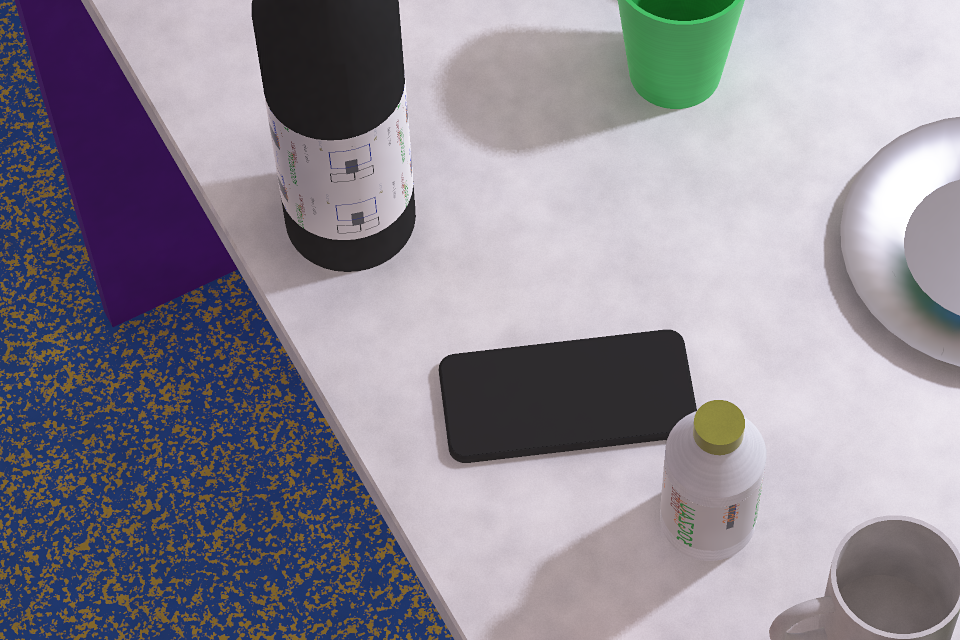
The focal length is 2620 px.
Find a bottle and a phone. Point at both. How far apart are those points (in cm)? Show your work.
Bottle: at (712, 482), depth: about 154.4 cm
Phone: at (565, 395), depth: about 167.6 cm
Difference in the image plane: about 9.5 cm
Depth difference = 167.6 - 154.4 = 13.2 cm
Distance = sqrt(difference in the image plane^2 + depth difference^2) = sqrt(9.5^2 + 13.2^2) = 16.3 cm
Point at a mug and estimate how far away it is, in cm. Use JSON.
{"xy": [884, 586], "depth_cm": 160.8}
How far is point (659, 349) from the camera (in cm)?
169.1
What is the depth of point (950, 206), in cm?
174.6
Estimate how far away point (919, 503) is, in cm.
164.1
